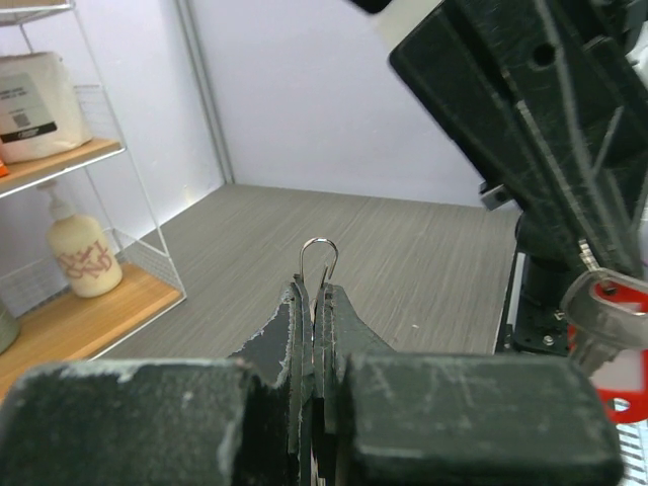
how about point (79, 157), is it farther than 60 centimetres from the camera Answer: no
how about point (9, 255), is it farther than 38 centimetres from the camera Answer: yes
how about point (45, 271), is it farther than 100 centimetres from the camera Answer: no
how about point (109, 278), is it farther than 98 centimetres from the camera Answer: no
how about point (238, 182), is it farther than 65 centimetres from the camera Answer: yes
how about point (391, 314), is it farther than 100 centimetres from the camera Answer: no
